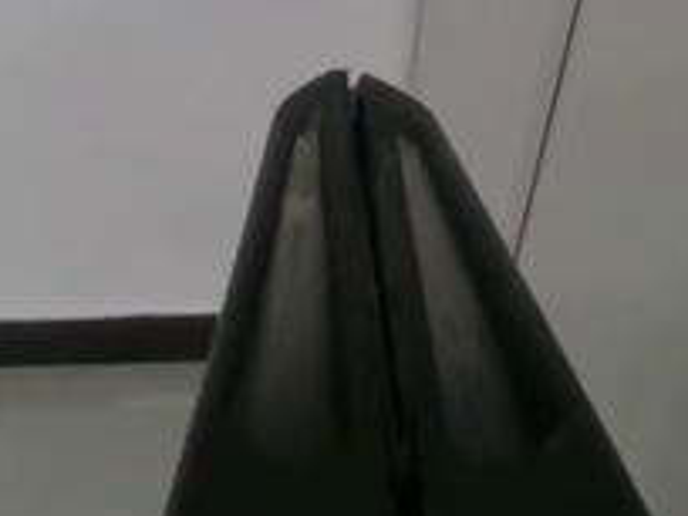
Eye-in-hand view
So how far is the point at (x=143, y=453) from the point at (x=517, y=55) (cm)? Leave out the unit.
71.7

So how far is the point at (x=166, y=133) from the point at (x=82, y=214) (cm)? Leave out the unit.
13.7

So how far is the point at (x=608, y=28) from the point at (x=183, y=133) (cm)? Leave out the unit.
52.5

How far away from the viewer does the point at (x=112, y=146) sit (cm)? Leave out the unit.
99.6

Can you tell me whether the point at (x=166, y=133) or the point at (x=608, y=28) is closer to the camera?
point at (x=608, y=28)

What's farther from the viewpoint: the point at (x=183, y=133) or the point at (x=143, y=453)?
point at (x=143, y=453)

Guess how far the point at (x=82, y=214) is from the lens. Give it in cm. Leave out the unit.
105.9

